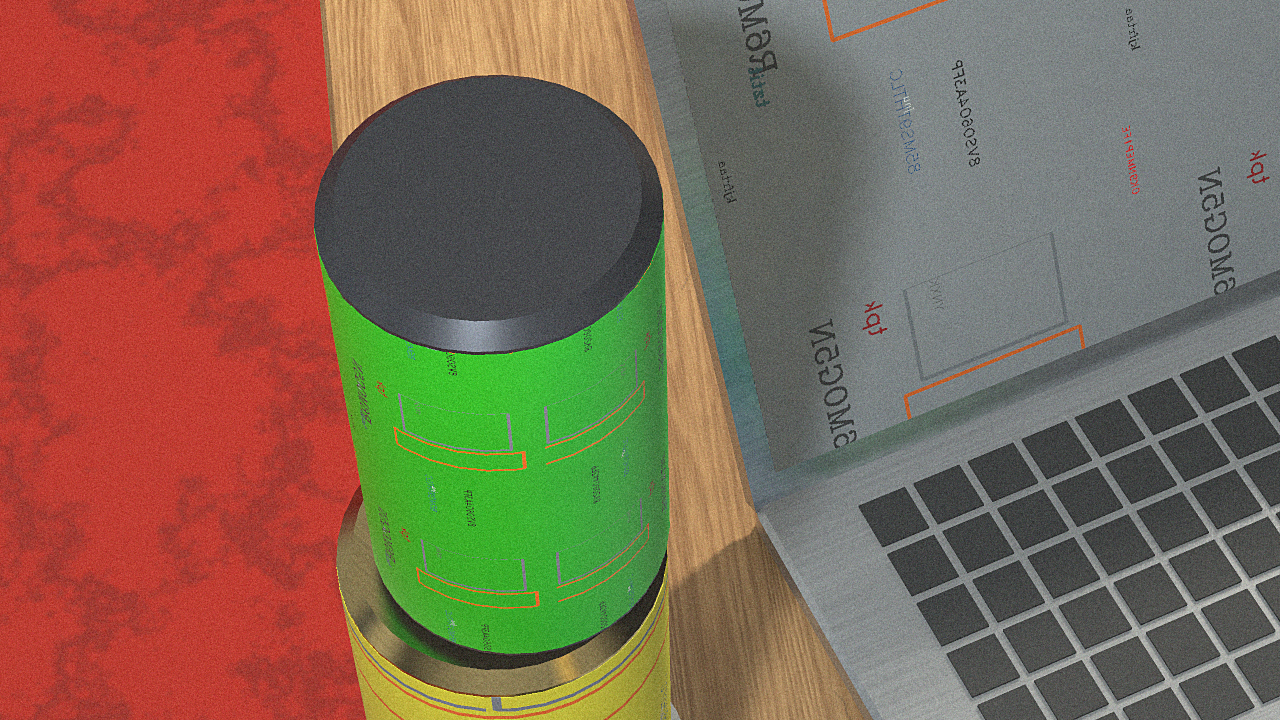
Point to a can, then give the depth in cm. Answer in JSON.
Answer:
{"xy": [503, 357], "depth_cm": 52.6}

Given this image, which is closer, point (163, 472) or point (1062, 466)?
point (1062, 466)

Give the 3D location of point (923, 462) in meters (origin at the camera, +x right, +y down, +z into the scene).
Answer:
(0.088, 0.032, 0.895)

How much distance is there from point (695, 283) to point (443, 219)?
0.322 metres

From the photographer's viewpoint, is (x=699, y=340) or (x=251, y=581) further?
(x=251, y=581)

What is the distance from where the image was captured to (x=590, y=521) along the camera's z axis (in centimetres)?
58.3

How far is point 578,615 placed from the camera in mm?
610

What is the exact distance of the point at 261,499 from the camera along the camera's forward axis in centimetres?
174.8

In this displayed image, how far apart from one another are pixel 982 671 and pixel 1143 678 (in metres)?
0.047

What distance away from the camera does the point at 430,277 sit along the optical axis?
0.530 m

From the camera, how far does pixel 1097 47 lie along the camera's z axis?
0.866 m

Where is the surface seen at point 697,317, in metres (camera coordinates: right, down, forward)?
(0.019, -0.014, 0.944)

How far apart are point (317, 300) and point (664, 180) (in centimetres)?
88.2

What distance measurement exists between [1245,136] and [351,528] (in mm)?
375

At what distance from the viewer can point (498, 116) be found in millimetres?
551

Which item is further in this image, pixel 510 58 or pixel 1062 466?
pixel 510 58

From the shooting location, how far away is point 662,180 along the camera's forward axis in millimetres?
977

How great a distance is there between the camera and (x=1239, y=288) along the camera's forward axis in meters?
0.921
